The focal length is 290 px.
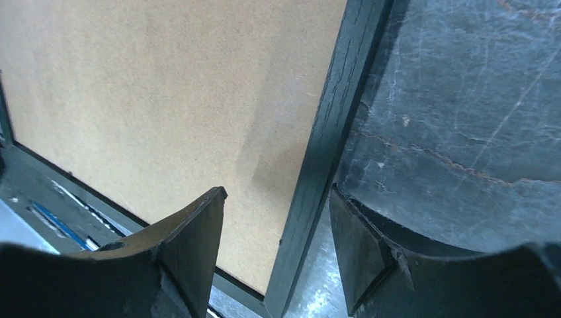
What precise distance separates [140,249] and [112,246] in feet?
0.035

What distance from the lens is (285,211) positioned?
0.565ft

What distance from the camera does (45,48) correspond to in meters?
0.227

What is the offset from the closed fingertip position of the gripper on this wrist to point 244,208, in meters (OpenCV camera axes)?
(-0.021, 0.015, 0.039)

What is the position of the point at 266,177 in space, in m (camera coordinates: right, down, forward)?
(-0.007, 0.010, 0.170)

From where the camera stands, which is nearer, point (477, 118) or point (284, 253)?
point (477, 118)

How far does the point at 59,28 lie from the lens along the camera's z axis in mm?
211

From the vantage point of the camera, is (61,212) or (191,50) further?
(61,212)

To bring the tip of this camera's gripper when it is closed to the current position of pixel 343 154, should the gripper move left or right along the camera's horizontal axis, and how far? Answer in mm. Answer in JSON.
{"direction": "right", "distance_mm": 35}

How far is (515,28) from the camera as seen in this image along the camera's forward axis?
0.333ft

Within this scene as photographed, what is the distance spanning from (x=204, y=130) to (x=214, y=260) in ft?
0.284

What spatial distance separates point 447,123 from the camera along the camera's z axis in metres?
0.121

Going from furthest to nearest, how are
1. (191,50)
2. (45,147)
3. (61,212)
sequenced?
(61,212), (45,147), (191,50)

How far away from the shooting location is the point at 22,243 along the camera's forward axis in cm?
41.5

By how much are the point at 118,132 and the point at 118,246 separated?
0.177 meters

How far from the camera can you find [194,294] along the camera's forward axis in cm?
9.6

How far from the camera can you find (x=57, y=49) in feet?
0.722

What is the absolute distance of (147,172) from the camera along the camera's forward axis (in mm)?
223

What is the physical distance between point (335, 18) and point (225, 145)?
94 millimetres

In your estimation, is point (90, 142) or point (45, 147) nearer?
point (90, 142)

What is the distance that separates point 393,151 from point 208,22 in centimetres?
11.7

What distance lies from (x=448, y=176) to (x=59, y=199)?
37.6 centimetres

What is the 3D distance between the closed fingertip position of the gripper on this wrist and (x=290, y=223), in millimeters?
30

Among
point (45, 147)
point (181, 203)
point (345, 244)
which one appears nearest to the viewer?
point (345, 244)

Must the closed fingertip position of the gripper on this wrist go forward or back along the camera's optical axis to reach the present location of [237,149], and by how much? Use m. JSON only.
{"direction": "forward", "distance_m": 0.024}

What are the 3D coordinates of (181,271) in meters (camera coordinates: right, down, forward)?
(-0.029, 0.033, 0.084)

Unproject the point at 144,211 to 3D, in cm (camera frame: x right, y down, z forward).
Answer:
(-11.5, 4.4, 24.3)
